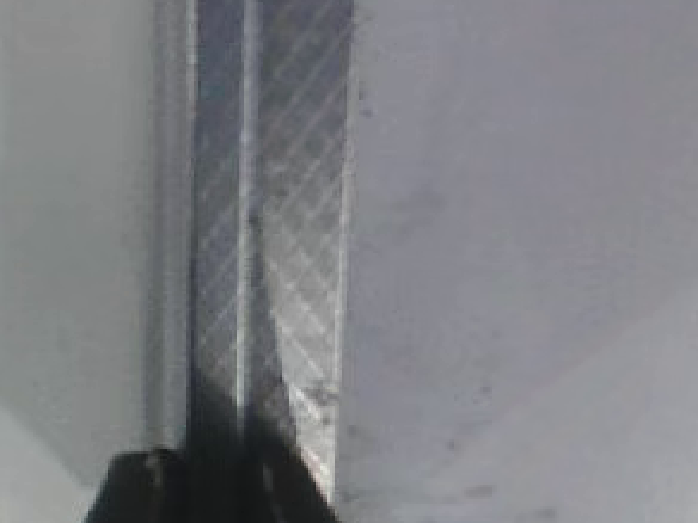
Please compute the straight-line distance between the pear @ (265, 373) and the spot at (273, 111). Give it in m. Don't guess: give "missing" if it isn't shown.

missing

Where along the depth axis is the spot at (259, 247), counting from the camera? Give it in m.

Approx. 0.121 metres

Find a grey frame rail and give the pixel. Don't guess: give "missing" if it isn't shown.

(273, 175)

